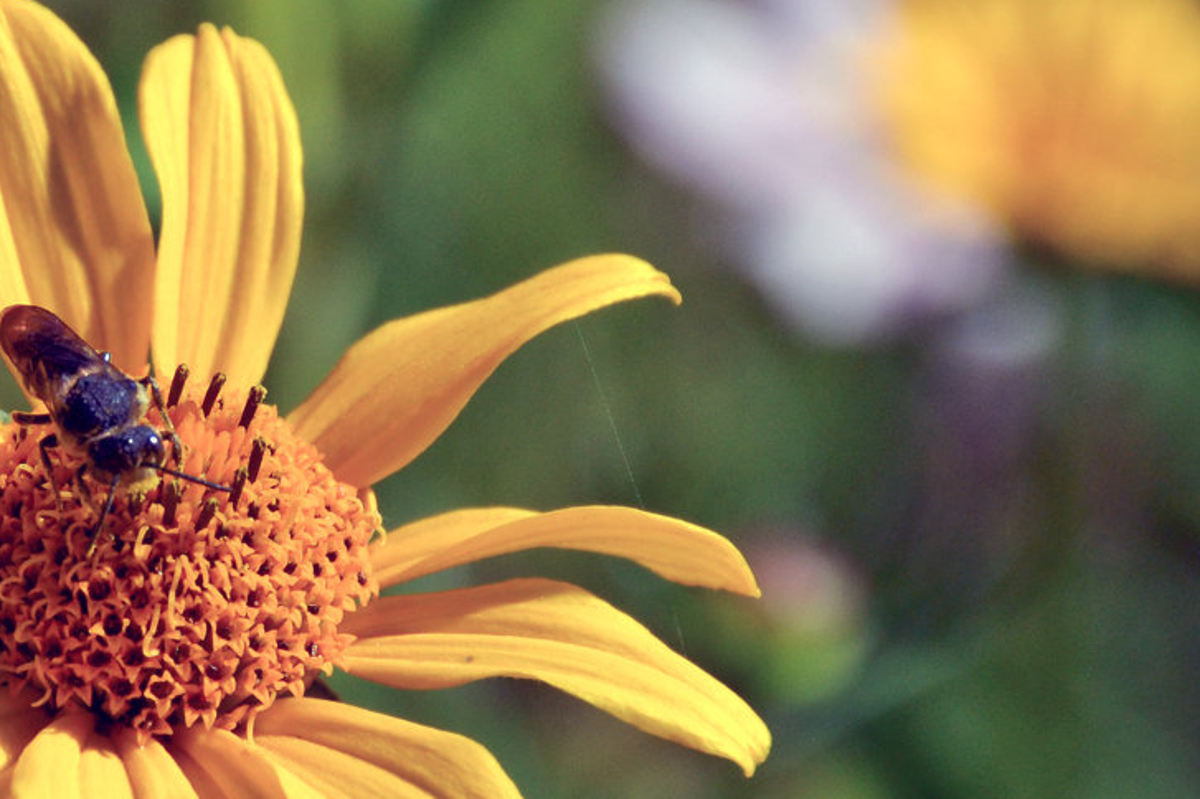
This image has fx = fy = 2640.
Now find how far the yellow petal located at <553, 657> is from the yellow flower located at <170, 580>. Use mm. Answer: 19
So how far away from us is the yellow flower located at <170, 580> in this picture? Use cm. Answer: 12.7
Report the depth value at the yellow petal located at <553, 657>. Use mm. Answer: 121
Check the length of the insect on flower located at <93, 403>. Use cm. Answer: 1.3
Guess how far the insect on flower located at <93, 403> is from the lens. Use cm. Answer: 12.4
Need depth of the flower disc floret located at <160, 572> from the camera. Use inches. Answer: 5.0
